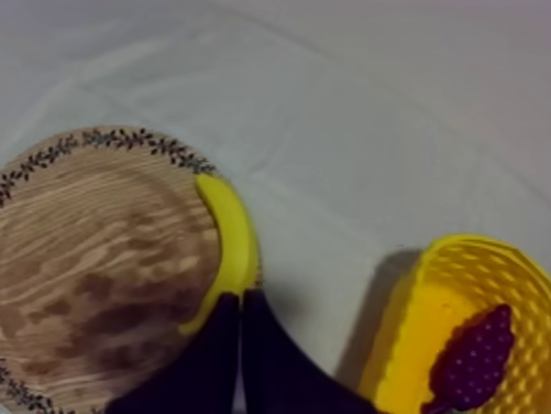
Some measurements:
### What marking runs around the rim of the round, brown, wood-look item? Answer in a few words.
a dark leafy vine border

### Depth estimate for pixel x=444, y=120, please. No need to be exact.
50 centimeters

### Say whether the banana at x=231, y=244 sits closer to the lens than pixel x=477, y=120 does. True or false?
true

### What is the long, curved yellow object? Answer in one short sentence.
It is a banana.

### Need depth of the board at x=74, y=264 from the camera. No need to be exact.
36 centimeters

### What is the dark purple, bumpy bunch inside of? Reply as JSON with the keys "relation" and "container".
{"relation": "in", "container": "yellow basket"}

